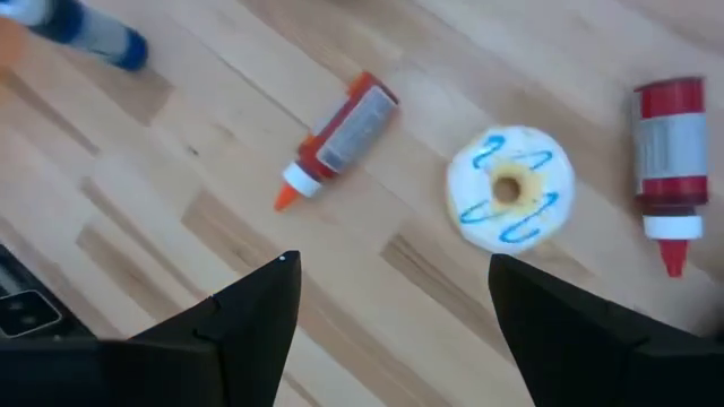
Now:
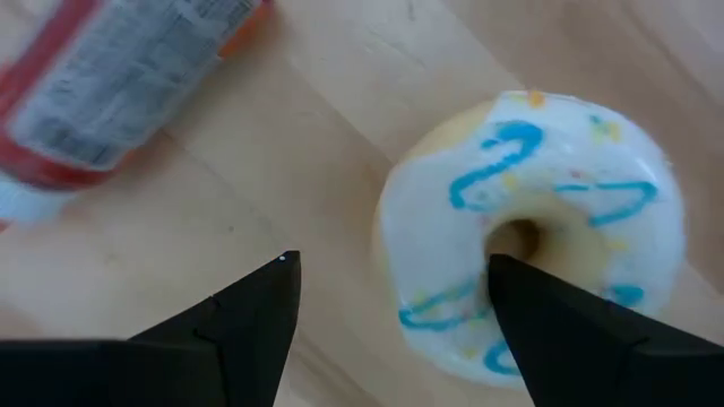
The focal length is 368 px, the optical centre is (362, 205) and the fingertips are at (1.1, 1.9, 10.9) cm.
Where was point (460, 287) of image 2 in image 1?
[482, 200]
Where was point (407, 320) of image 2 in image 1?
[463, 219]
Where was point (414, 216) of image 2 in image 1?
[459, 173]
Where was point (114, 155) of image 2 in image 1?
[342, 166]
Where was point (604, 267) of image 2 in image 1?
[540, 186]
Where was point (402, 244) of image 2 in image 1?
[456, 184]
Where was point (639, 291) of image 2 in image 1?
[556, 193]
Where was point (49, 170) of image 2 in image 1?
[324, 171]
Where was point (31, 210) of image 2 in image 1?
[310, 190]
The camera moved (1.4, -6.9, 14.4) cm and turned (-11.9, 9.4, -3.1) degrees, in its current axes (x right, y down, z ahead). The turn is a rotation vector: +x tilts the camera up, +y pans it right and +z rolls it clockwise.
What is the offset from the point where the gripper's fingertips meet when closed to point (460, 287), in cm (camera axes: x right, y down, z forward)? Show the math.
Match in image 1: (482, 200)
Lens distortion: small
Corrected for the turn = (482, 200) rotated by (11.9, -9.4, 3.1) degrees = (422, 129)
Parallax in y = 129 - 287 = -158 px
Pixels from centre = 129 - 205 = -76 px
Depth = (focal length * move down - pixels from centre * move ahead) / parallax = (368 * (-6.9) - (-76) * 14.4) / (-158) = (-2539.2 - (-1094.4)) / (-158) = -1444.8 / (-158) = 9.1 cm
Right of the camera = (x - centre x) * depth / focal length = (460 - 362) * 9.1 / 368 = 2.4 cm
Down from the camera = (y - centre y) * depth / focal length = (287 - 205) * 9.1 / 368 = 2.0 cm
Offset = (right, down, depth) - fingertips = (2.4, 2.0, 9.1) - (1.1, 1.9, 10.9) = (1.3, 0.1, -1.8) cm
Between the fingers? yes
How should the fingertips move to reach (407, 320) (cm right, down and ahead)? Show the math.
Match in image 1: (463, 219)
Lens distortion: small
Corrected for the turn = (463, 219) rotated by (11.9, -9.4, 3.1) degrees = (402, 146)
Parallax in y = 146 - 320 = -174 px
Pixels from centre = 146 - 205 = -59 px
Depth = (focal length * move down - pixels from centre * move ahead) / parallax = (368 * (-6.9) - (-59) * 14.4) / (-174) = (-2539.2 - (-849.6)) / (-174) = -1689.6 / (-174) = 9.7 cm
Right of the camera = (x - centre x) * depth / focal length = (407 - 362) * 9.7 / 368 = 1.2 cm
Down from the camera = (y - centre y) * depth / focal length = (320 - 205) * 9.7 / 368 = 3.0 cm
Offset = (right, down, depth) - fingertips = (1.2, 3.0, 9.7) - (1.1, 1.9, 10.9) = (0.1, 1.1, -1.2) cm
Between the fingers? yes
